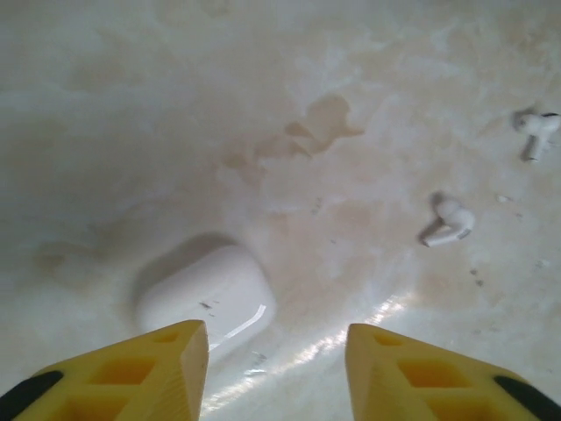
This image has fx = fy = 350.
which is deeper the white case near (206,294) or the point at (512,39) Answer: point at (512,39)
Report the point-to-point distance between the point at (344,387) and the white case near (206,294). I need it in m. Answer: 0.10
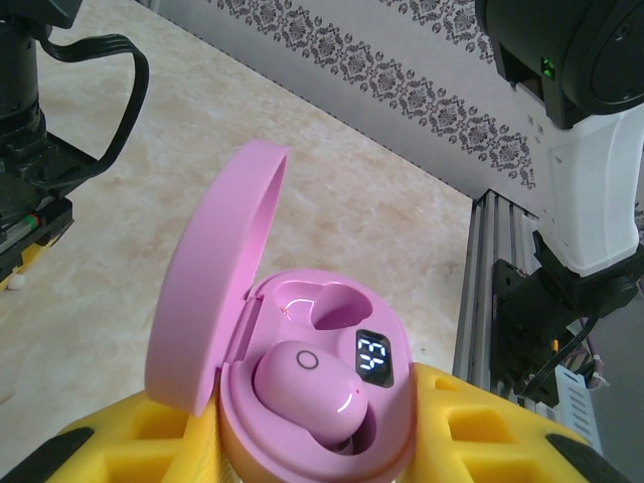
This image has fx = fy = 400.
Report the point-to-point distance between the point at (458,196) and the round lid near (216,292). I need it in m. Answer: 0.63
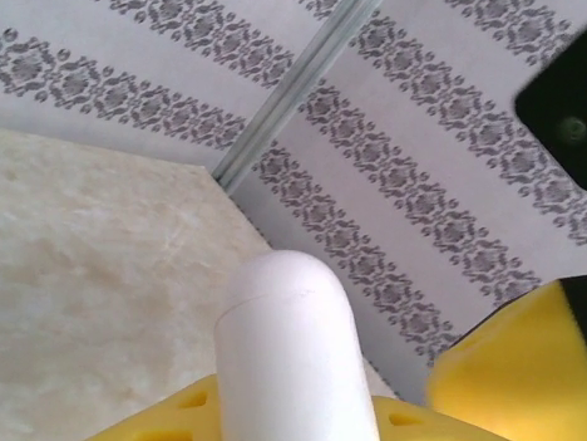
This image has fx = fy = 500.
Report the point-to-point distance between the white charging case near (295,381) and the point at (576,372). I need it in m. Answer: 0.11
